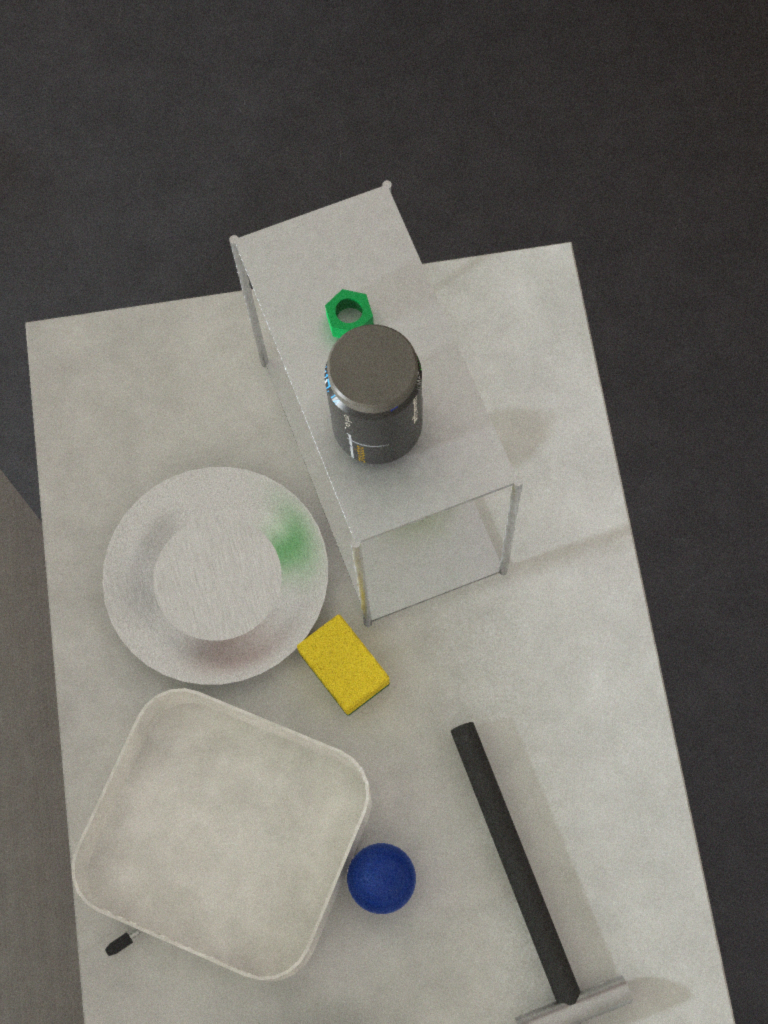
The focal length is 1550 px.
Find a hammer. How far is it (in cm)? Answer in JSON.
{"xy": [533, 901], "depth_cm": 149.3}
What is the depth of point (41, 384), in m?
1.703
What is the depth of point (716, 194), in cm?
257.6
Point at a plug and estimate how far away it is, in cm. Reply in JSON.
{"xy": [121, 943], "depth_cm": 150.4}
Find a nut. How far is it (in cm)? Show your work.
Pixel: (344, 303)
Edge pixels: (327, 318), (368, 304)
Size in pixels = sqrt((368 - 327)^2 + (318 - 304)^2) = 43 px
Actual size: about 3.9 cm
Distance = focal length * actual size / size in pixels = 1550 * 3.9 / 43 = 140.6 cm
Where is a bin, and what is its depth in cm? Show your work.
Pixel: (223, 834)
Edge pixels: (175, 945), (270, 722)
Size in pixels = sqrt((270 - 175)^2 + (945 - 722)^2) = 242 px
Actual size: about 23.3 cm
Distance = focal length * actual size / size in pixels = 1550 * 23.3 / 242 = 149.2 cm
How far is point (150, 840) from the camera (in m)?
1.543
